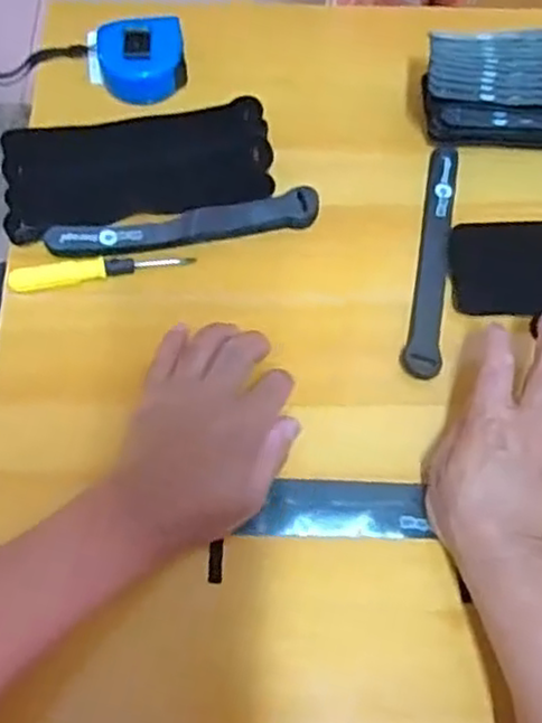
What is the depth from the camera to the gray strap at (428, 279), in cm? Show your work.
Opposite edges: (438, 147), (419, 379)
Real size across the view ≈ 17.4 cm
Apparent size = √((438 − 419)² + (379 − 147)²) = 233 px
Focal length ≈ 780 px
Depth = focal length × real size ÷ apparent size = 780 × 17.4 ÷ 233 = 58.2 cm
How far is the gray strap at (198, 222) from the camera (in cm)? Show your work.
Opposite edges: (48, 250), (320, 205)
Real size across the view ≈ 20.3 cm
Apparent size = √((320 − 48)² + (250 − 205)²) = 276 px
Depth = focal length × real size ÷ apparent size = 780 × 20.3 ÷ 276 = 57.4 cm
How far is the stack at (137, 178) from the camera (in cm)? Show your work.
Opposite edges: (4, 190), (273, 152)
Real size across the view ≈ 20.8 cm
Apparent size = √((273 − 4)² + (190 − 152)²) = 272 px
Depth = focal length × real size ÷ apparent size = 780 × 20.8 ÷ 272 = 59.6 cm
